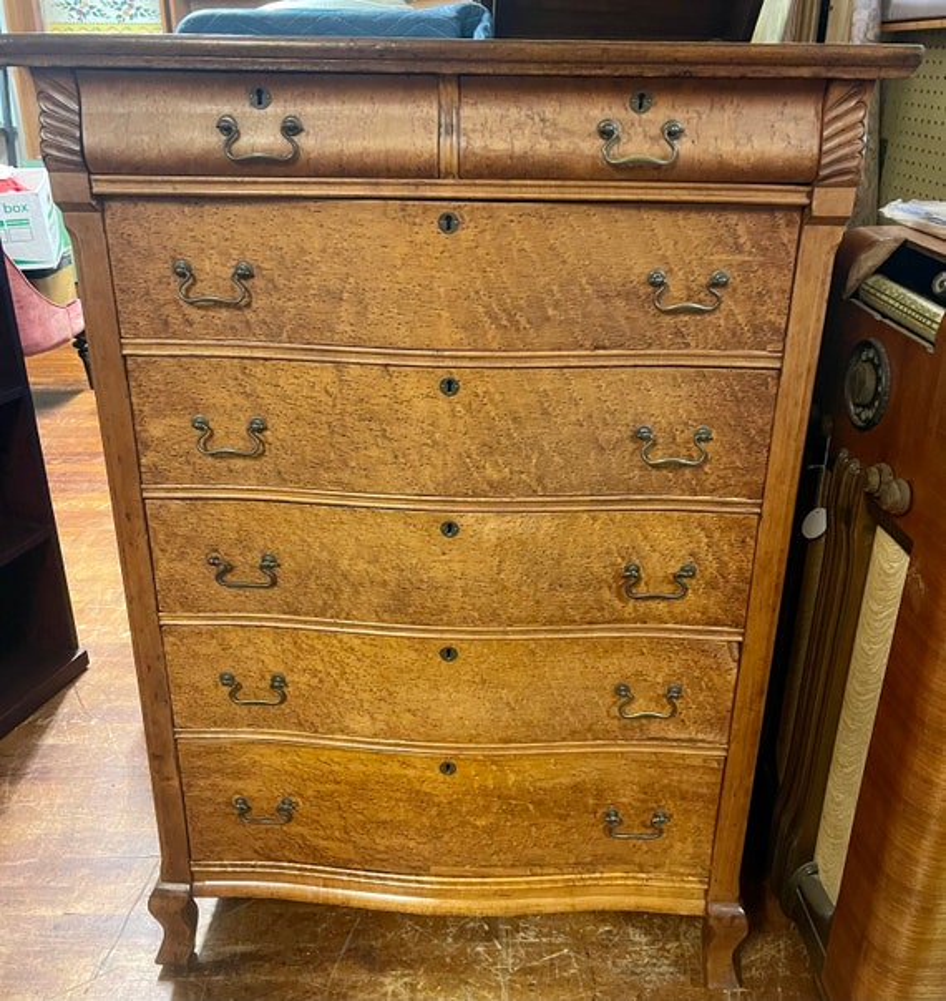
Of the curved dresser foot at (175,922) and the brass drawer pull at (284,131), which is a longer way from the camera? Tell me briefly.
Probably the curved dresser foot.
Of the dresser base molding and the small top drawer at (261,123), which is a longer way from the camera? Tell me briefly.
Probably the dresser base molding.
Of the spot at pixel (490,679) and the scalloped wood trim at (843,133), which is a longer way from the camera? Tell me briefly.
Probably the spot at pixel (490,679).
